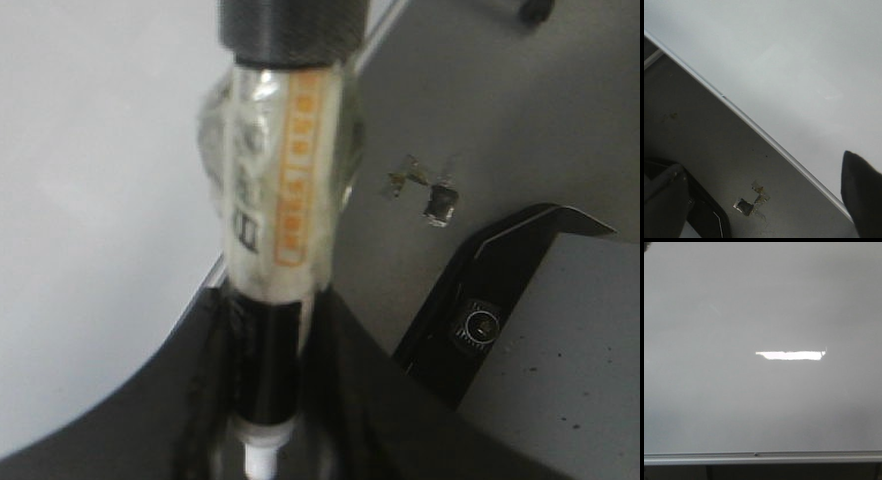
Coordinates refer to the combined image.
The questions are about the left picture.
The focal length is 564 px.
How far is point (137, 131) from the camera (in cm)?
31.1
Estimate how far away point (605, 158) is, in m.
1.032
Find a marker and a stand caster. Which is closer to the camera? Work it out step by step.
Marker: at (278, 215), depth: about 9.1 cm
Stand caster: at (534, 3), depth: about 106.6 cm
Depths: 9.1 < 106.6
Answer: marker
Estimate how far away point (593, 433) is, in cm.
58.4
